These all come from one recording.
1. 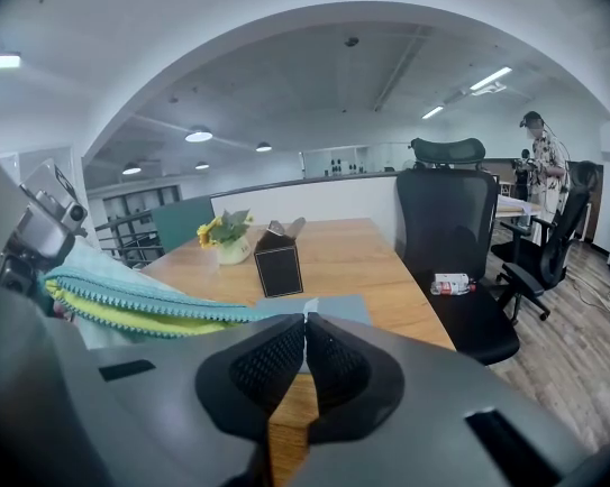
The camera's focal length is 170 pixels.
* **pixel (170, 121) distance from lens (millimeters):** 2684
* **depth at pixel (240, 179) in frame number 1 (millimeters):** 5096
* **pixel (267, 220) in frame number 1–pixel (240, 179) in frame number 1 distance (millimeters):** 4887
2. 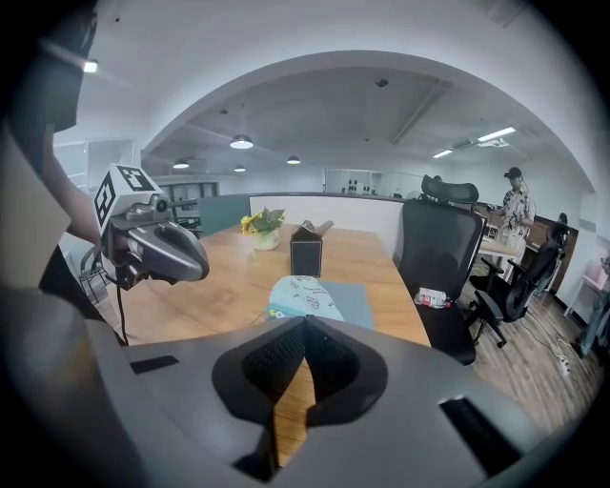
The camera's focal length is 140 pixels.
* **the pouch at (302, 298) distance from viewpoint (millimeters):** 230
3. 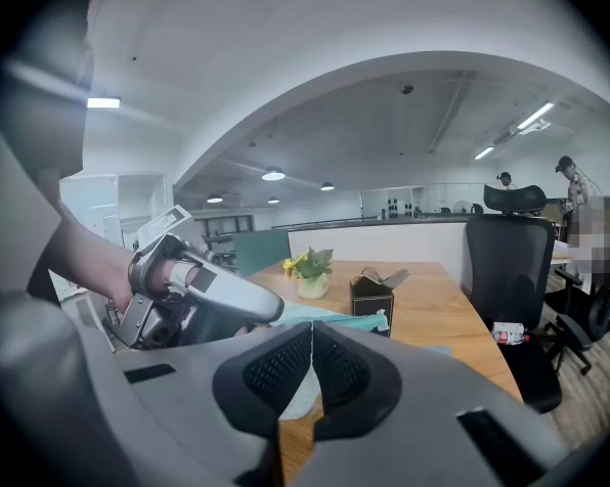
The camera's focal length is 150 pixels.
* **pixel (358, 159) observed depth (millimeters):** 4609
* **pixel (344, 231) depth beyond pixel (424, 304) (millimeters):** 545
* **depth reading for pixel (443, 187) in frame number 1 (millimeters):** 660
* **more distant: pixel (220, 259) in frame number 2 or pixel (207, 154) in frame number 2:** pixel (207, 154) in frame number 2
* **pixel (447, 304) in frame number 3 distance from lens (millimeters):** 345
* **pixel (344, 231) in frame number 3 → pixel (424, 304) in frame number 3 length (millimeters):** 616
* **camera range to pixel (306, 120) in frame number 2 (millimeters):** 3222
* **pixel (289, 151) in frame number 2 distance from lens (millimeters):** 4657
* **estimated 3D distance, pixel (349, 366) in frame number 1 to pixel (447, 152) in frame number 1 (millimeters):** 992
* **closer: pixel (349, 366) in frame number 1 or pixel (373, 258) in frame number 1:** pixel (349, 366) in frame number 1
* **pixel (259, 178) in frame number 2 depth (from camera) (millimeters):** 5170
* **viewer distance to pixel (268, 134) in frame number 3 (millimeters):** 3031
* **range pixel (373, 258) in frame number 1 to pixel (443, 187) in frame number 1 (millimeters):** 589
